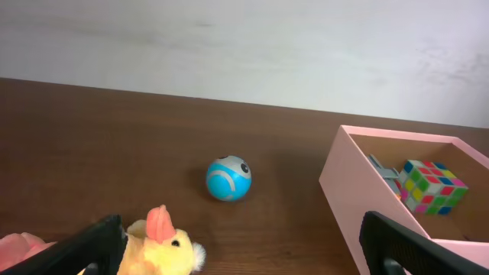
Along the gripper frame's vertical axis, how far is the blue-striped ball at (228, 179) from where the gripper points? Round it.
Down 4 inches
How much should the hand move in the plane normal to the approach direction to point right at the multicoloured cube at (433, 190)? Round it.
Right 10 inches, down 6 inches
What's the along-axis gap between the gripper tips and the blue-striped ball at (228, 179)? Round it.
7 inches
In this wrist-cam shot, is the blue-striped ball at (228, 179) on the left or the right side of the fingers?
Left
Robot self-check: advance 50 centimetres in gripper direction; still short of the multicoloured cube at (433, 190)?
No
